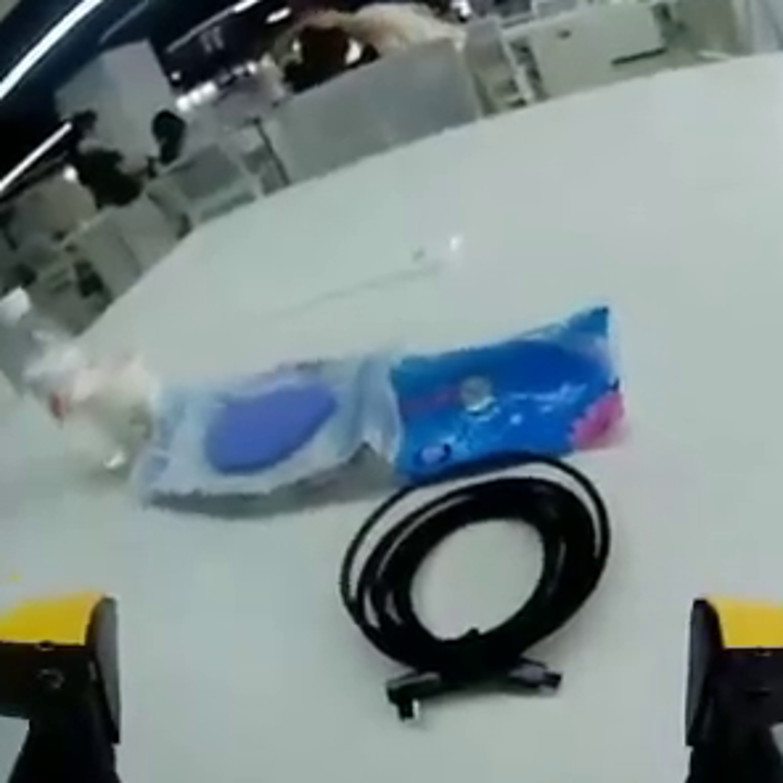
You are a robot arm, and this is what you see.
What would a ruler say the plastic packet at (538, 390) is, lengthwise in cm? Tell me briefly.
11.9 cm, roughly.

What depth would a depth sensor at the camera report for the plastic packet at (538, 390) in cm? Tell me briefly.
Around 29.3 cm.

